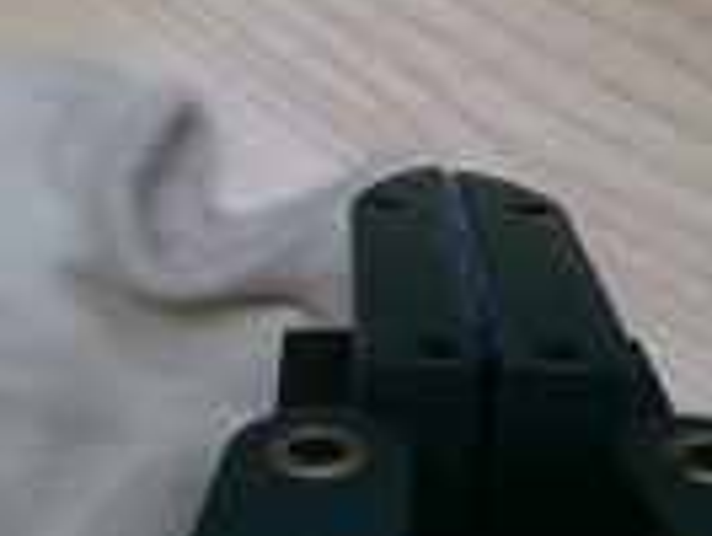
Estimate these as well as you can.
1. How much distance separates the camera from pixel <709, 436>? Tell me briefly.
About 2.9 in.
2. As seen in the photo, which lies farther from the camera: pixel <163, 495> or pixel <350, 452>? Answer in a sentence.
My answer is pixel <163, 495>.
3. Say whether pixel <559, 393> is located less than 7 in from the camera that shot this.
Yes
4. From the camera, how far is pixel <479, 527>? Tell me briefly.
3.1 in from the camera.
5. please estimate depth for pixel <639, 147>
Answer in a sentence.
Its depth is about 6.5 in.
